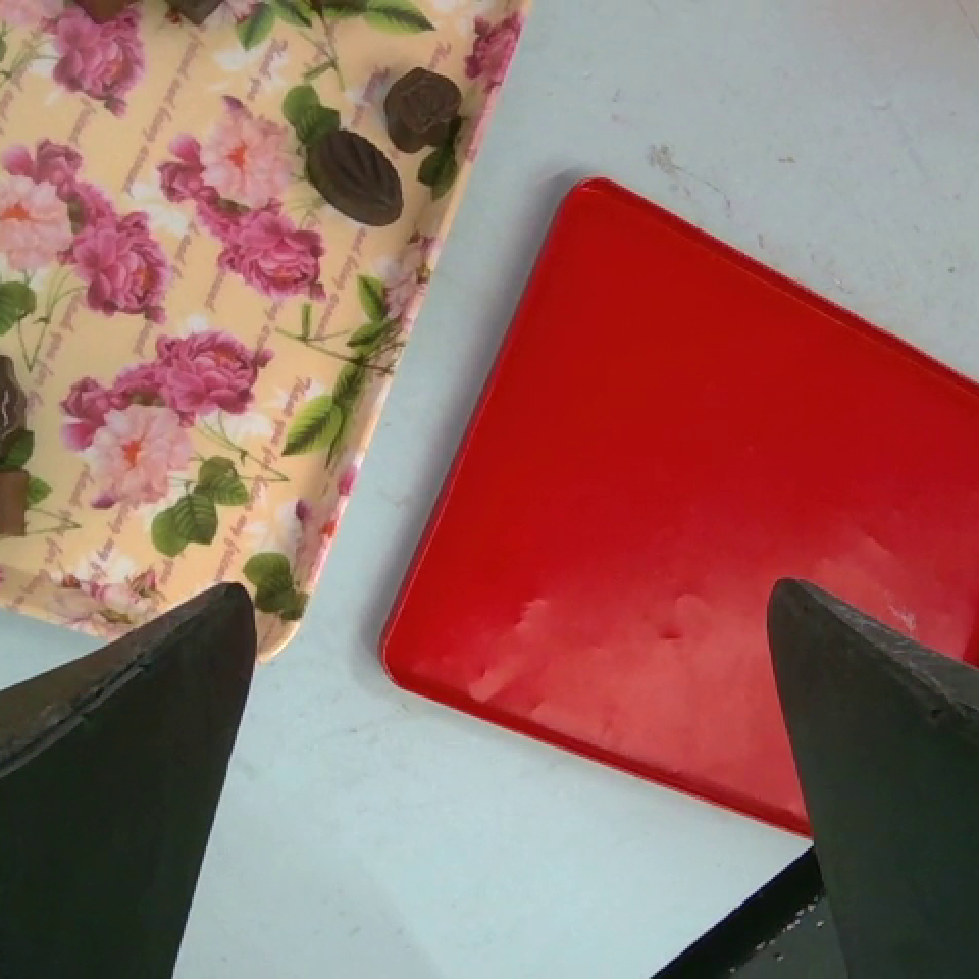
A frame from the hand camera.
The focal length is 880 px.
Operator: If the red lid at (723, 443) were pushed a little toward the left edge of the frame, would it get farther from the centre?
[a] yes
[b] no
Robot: [b]
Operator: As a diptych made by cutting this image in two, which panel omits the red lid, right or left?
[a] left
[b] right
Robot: [a]
